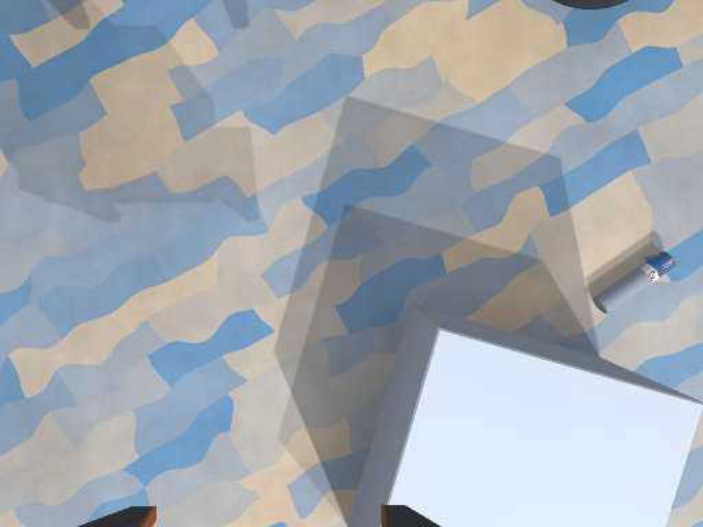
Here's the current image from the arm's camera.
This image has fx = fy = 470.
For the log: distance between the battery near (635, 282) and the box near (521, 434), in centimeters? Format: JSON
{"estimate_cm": 11.9}
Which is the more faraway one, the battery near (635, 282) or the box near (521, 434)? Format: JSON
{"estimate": "battery"}
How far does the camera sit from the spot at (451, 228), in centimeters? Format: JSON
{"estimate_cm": 25.5}
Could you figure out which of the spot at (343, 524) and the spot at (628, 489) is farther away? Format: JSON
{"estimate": "spot at (343, 524)"}
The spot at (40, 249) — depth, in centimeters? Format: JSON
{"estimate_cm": 25.4}
